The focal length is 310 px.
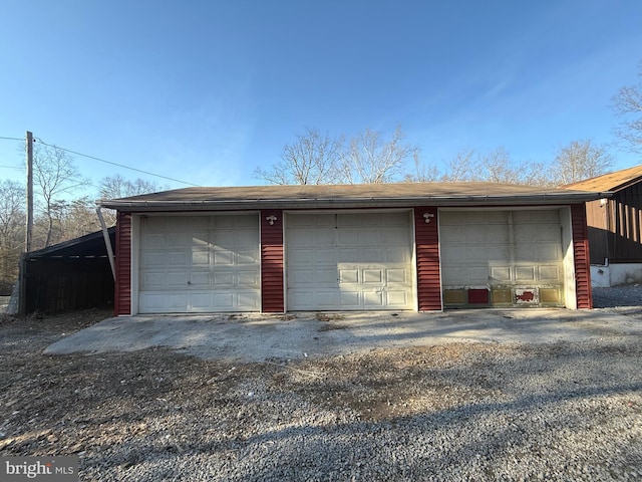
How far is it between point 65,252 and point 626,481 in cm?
1068

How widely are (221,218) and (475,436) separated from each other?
628cm

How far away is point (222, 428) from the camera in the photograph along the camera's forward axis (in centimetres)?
255

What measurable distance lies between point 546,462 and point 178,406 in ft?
9.84

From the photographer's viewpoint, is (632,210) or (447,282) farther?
(632,210)

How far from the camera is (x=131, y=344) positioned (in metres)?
4.96

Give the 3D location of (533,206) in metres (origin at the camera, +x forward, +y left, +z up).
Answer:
(6.88, -4.73, 0.77)

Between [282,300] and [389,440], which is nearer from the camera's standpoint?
[389,440]

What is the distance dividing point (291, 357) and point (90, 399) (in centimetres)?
222

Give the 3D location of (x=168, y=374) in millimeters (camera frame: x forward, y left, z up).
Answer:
(3736, 1854, -1611)

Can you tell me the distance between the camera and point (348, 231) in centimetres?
712

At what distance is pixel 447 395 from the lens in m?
3.04

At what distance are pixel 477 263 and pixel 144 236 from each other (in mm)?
7660

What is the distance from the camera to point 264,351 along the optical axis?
451 cm

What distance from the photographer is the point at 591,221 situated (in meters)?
12.3

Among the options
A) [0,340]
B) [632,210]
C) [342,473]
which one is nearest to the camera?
[342,473]

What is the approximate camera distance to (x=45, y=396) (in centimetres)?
320

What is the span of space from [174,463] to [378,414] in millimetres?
1630

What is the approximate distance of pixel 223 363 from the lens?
4109 mm

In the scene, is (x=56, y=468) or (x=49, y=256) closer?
(x=56, y=468)

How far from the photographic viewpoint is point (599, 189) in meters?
12.3

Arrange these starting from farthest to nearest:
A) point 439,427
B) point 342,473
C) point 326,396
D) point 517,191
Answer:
point 517,191, point 326,396, point 439,427, point 342,473

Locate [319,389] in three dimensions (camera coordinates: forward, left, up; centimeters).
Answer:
(325, 2, -156)
